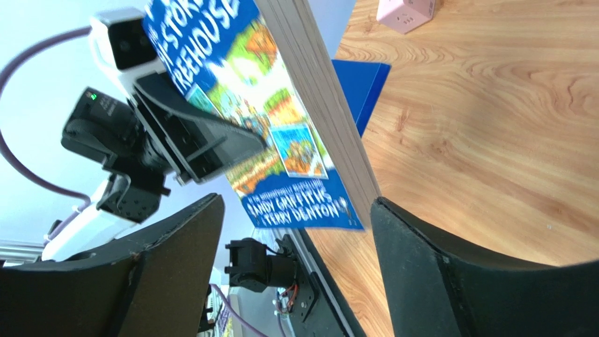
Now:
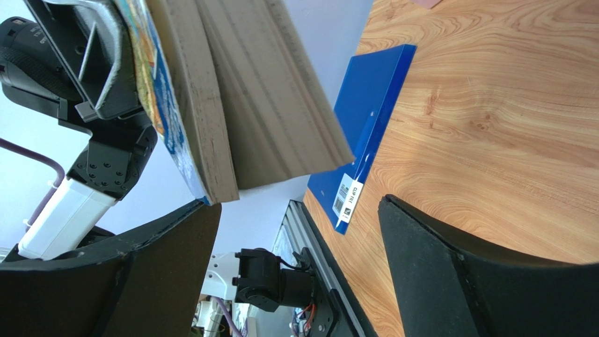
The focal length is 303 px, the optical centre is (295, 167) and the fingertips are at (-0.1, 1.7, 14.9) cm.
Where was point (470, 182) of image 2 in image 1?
[428, 194]
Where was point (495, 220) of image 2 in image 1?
[444, 226]
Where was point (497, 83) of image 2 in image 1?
[453, 116]
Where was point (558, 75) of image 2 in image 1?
[495, 120]
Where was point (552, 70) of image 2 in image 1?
[492, 116]
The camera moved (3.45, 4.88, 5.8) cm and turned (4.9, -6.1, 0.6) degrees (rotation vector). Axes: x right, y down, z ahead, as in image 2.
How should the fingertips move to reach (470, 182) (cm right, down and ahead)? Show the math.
Same point in image 1: (428, 194)
Lens distortion: small
Without the rotation = (428, 194) rotated by (-4.9, 6.1, -0.6) degrees = (471, 221)
Parallax in y = 221 - 182 = 39 px
Pixels from centre = 221 - 167 = 54 px
Depth = (focal length * move down - pixels from centre * move ahead) / parallax = (303 * 4.88 - 54 * 5.8) / 39 = (1478.64 - 313.2) / 39 = 1165.44 / 39 = 29.9 cm
Right of the camera ~ 17.4 cm
Down from the camera ~ 1.5 cm
From the fingertips = (right, down, depth) - fingertips = (17.4, 1.5, 29.9) - (-0.1, 1.7, 14.9) = (17.5, -0.2, 15.0) cm
If I closed now, would that point be between the fingertips? no
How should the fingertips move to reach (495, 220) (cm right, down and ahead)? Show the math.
Same point in image 1: (444, 226)
Lens distortion: small
Without the rotation = (444, 226) rotated by (-4.9, 6.1, -0.6) degrees = (491, 256)
Parallax in y = 256 - 220 = 36 px
Pixels from centre = 256 - 167 = 89 px
Depth = (focal length * move down - pixels from centre * move ahead) / parallax = (303 * 4.88 - 89 * 5.8) / 36 = (1478.64 - 516.2) / 36 = 962.44 / 36 = 26.7 cm
Right of the camera ~ 17.8 cm
Down from the camera ~ 4.7 cm
From the fingertips = (right, down, depth) - fingertips = (17.8, 4.7, 26.7) - (-0.1, 1.7, 14.9) = (17.9, 3.0, 11.8) cm
If I closed now, would that point be between the fingertips? no
